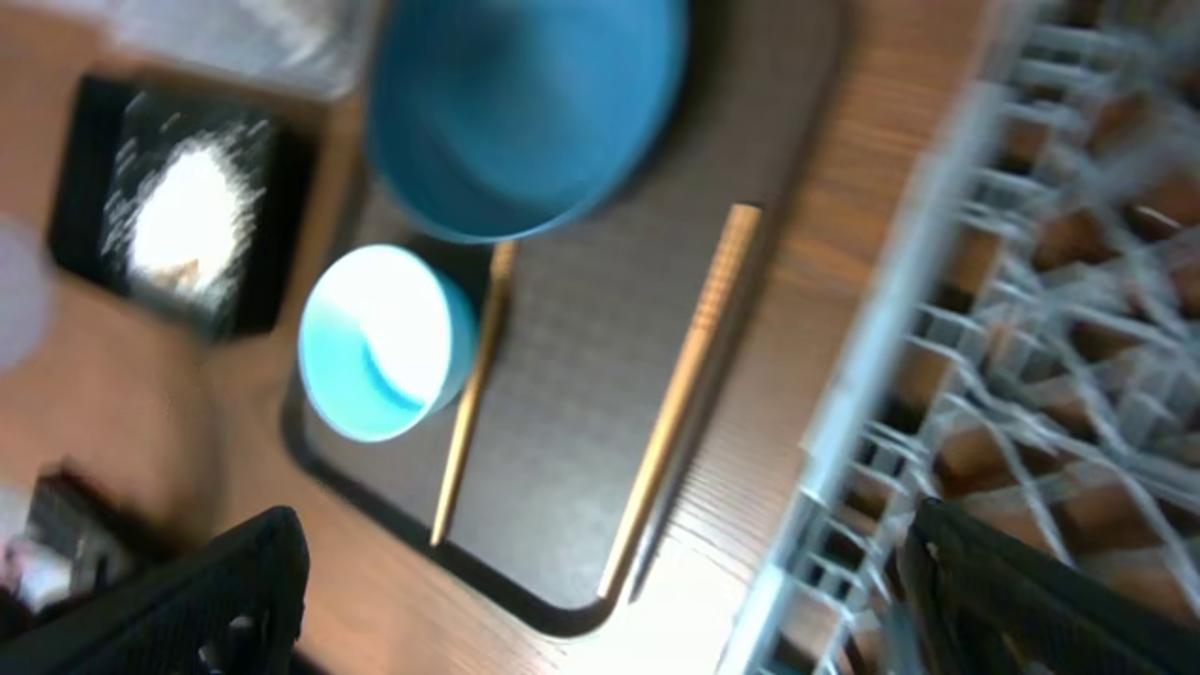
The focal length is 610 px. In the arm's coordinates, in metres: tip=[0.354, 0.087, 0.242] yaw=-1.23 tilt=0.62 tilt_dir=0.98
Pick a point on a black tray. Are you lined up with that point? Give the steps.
Black tray: pixel (610, 272)
Going straight down, the gripper lands at: (781, 427)
Offset right in the picture ≈ -0.098 m
Offset up in the picture ≈ 0.087 m
Picture right, in the arm's axes = (cos(yaw), sin(yaw)) = (cos(-1.23), sin(-1.23)) = (0.334, -0.942)
Picture up, in the arm's axes = (-sin(yaw), cos(yaw)) = (0.942, 0.334)
Move = offset right · picture right + offset up · picture up = -0.098 · (0.334, -0.942) + 0.087 · (0.942, 0.334) = (0.049, 0.121) m
New position = tip + move = (0.354, 0.087) + (0.049, 0.121) = (0.403, 0.208) m
Distance to move = √(0.049² + 0.121²) = 0.131 m
Lined up (within 0.02 m)? 0.131 ≥ 0.02, so no
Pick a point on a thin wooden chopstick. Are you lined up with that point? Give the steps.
Thin wooden chopstick: pixel (743, 214)
Going straight down, the gripper lands at: (781, 427)
Offset right in the picture ≈ -0.018 m
Offset up in the picture ≈ 0.115 m
Picture right, in the arm's axes = (cos(yaw), sin(yaw)) = (cos(-1.23), sin(-1.23)) = (0.334, -0.942)
Picture up, in the arm's axes = (-sin(yaw), cos(yaw)) = (0.942, 0.334)
Move = offset right · picture right + offset up · picture up = -0.018 · (0.334, -0.942) + 0.115 · (0.942, 0.334) = (0.102, 0.055) m
New position = tip + move = (0.354, 0.087) + (0.102, 0.055) = (0.456, 0.142) m
Distance to move = √(0.102² + 0.055²) = 0.116 m
Lined up (within 0.02 m)? 0.116 ≥ 0.02, so no
